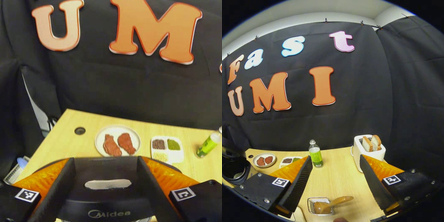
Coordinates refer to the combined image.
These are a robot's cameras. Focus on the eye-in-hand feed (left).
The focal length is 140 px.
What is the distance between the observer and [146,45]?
434mm

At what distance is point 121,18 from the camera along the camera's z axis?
0.38 metres

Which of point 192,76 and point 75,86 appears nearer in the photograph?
point 192,76

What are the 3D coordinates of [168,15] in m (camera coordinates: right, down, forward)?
(0.212, -0.372, 0.326)

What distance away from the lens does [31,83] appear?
78.7 centimetres

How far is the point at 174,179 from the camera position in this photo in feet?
0.32

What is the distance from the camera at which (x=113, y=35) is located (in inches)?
17.38

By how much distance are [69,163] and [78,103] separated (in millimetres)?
673

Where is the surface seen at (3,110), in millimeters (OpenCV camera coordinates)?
(-660, 10, 633)

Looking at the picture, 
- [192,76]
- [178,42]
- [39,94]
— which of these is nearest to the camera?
[178,42]

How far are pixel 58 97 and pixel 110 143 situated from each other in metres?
0.57

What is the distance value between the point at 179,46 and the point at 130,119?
1.571 feet

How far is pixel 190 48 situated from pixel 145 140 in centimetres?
48.4

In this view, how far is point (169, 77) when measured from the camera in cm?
50.5

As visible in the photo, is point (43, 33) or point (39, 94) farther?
point (39, 94)

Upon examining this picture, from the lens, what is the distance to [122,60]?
513 mm

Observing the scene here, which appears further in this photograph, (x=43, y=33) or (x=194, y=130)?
(x=194, y=130)

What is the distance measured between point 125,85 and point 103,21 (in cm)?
33.1

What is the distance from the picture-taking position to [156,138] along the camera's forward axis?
581 mm

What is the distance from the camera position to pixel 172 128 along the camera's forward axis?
65.2 cm

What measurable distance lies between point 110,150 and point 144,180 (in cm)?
42.2

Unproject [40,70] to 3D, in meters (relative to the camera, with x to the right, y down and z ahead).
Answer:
(-0.445, -0.286, 0.733)

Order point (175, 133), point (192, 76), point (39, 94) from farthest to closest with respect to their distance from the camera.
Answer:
point (39, 94) → point (175, 133) → point (192, 76)
